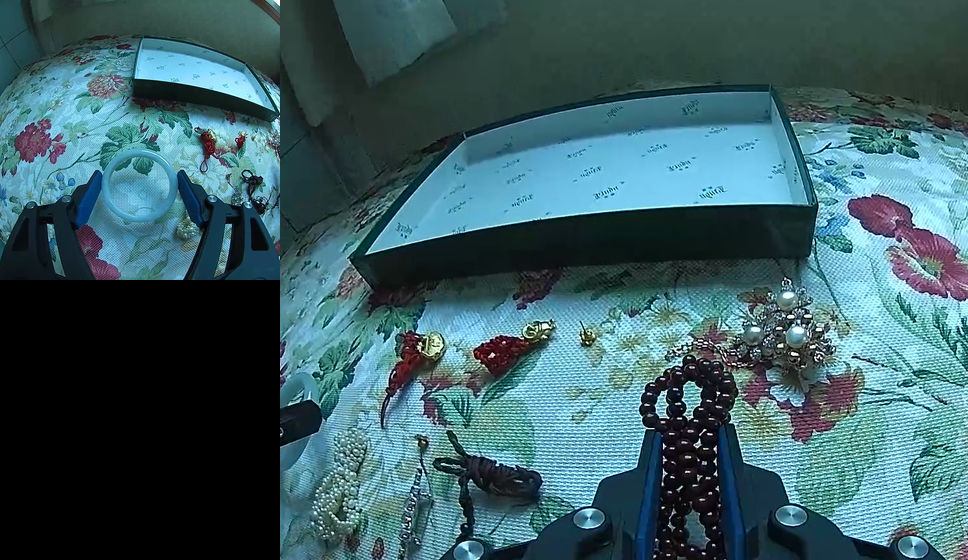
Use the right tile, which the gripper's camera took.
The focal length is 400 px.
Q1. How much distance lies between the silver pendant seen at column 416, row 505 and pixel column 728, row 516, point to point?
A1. 5.6 inches.

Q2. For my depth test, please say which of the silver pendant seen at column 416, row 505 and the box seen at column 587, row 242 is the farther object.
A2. The box.

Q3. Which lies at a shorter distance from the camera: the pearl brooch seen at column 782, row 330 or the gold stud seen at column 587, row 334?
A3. The pearl brooch.

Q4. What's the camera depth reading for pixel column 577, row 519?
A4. 2.8 inches.

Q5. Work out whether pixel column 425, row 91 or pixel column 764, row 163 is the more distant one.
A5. Pixel column 425, row 91.

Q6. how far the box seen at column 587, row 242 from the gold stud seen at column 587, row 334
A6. 2.1 inches.

